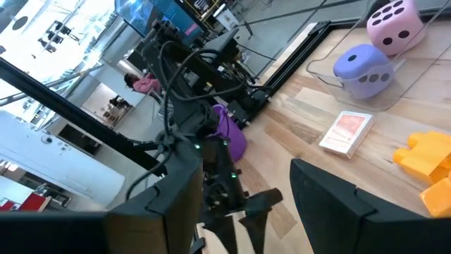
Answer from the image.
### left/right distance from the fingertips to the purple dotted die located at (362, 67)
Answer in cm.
right: 24.5

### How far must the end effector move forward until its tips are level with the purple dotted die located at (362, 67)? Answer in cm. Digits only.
34.6

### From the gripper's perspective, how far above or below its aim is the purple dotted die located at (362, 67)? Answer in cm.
up: 1.1

